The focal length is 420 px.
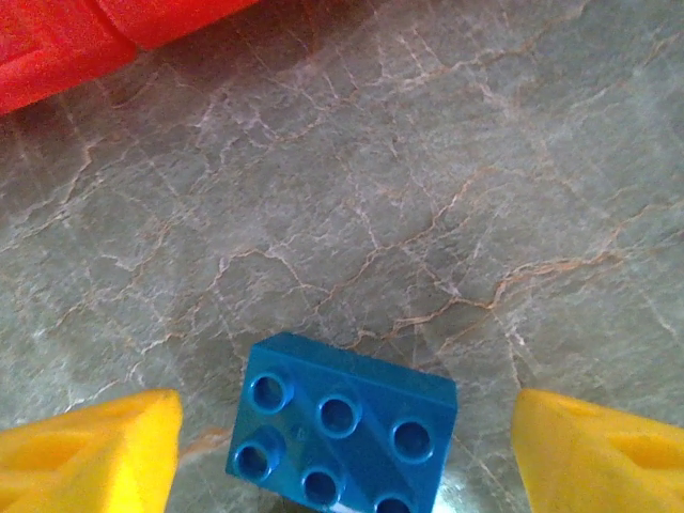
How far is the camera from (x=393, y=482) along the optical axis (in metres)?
0.087

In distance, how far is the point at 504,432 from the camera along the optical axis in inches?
3.98

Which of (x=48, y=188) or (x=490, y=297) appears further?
(x=48, y=188)

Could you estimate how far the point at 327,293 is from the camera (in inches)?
4.40

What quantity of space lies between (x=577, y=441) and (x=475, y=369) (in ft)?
0.112

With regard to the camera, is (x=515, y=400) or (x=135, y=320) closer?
(x=515, y=400)

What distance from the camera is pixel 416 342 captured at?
0.348 ft

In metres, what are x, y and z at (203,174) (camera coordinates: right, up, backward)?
(-0.041, 0.023, -0.121)

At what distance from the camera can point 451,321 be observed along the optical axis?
104mm

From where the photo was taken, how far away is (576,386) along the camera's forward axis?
0.097 metres

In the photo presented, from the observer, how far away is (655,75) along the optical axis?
0.309 ft

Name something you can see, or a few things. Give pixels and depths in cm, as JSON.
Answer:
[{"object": "studded blue block", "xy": [340, 422], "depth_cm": 8.9}]

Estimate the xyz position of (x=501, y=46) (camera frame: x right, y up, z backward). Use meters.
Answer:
(0.038, 0.051, -0.102)

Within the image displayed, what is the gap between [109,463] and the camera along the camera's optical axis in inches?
2.64

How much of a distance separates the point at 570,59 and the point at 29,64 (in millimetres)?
124

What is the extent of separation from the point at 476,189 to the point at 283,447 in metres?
0.075

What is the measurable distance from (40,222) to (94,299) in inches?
1.28

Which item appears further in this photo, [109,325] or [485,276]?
[109,325]
